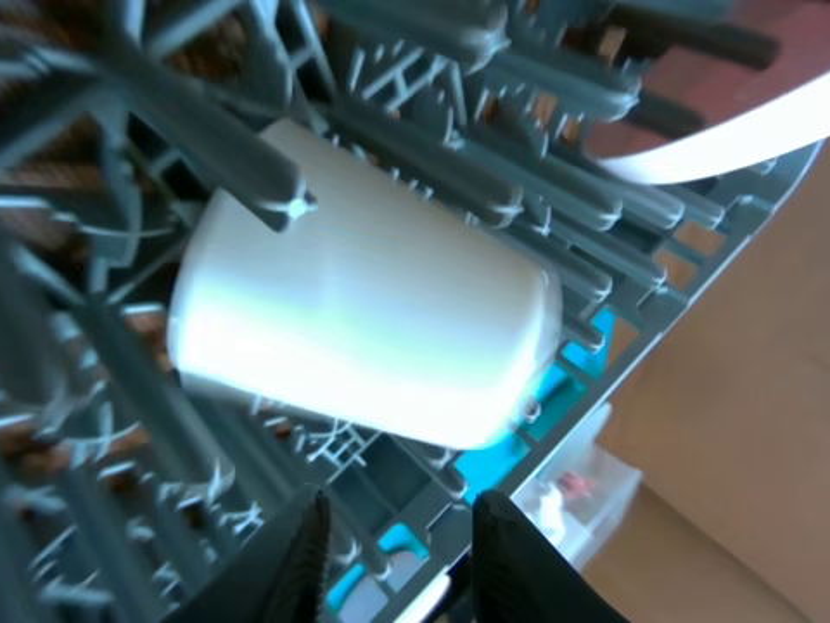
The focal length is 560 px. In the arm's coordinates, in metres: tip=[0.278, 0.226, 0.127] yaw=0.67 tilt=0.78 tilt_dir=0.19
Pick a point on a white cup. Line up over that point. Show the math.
White cup: pixel (365, 329)
Where the gripper would land: (217, 309)
Error right in the picture ~ 0.026 m
Error up in the picture ~ -0.007 m
Picture right, in the arm's axes = (cos(yaw), sin(yaw)) = (cos(0.67), sin(0.67)) = (0.784, 0.621)
Picture up, in the arm's axes = (-sin(yaw), cos(yaw)) = (-0.621, 0.784)
Move = error right * picture right + error up * picture up = 0.026 * (0.784, 0.621) + (-0.007) * (-0.621, 0.784) = (0.025, 0.011) m
New position = tip + move = (0.278, 0.226) + (0.025, 0.011) = (0.303, 0.237) m
Length of the move = sqrt(0.025**2 + 0.011**2) = 0.027 m
Lined up already (within 0.02 m)? 0.027 >= 0.02, so no
